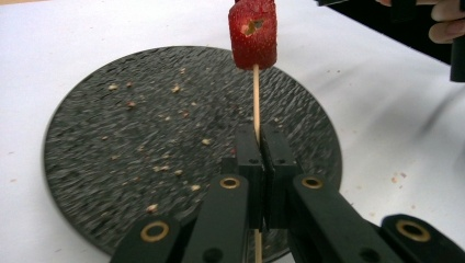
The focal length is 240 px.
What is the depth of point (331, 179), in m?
0.16
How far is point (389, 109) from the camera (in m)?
0.27
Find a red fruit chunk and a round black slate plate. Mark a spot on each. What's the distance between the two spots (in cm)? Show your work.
Red fruit chunk: pixel (252, 13), depth ≈ 9.8 cm
Round black slate plate: pixel (161, 101), depth ≈ 20.3 cm
Difference across the image ≈ 7.2 cm
Depth difference = 20.3 - 9.8 = 10.5 cm
Total distance = sqrt(difference across the image^2 + depth difference^2) = sqrt(7.2^2 + 10.5^2) = 12.7 cm
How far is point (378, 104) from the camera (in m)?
0.27
